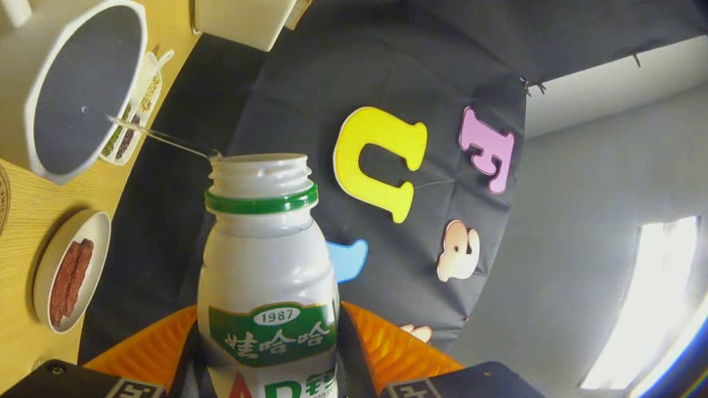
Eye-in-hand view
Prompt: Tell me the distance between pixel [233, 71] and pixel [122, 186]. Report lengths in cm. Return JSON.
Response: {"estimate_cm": 47.0}

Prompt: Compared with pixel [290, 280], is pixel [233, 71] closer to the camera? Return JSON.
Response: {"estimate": false}

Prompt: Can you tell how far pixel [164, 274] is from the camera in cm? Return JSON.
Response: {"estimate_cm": 67.5}

